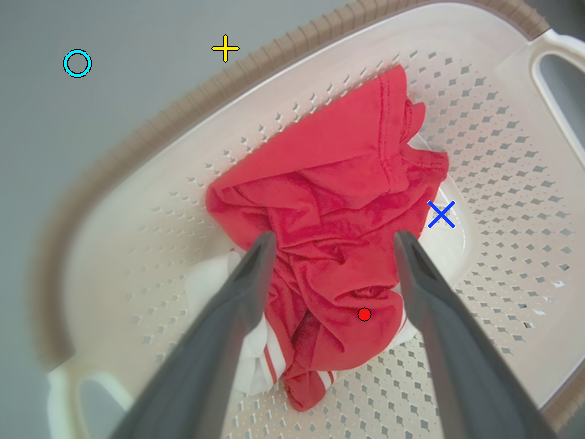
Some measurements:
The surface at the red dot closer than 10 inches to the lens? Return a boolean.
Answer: True
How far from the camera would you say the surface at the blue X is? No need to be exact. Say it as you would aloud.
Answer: Ten inches
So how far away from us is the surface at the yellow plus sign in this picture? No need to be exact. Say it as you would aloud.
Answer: Ten inches
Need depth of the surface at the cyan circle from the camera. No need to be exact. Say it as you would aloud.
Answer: Ten inches
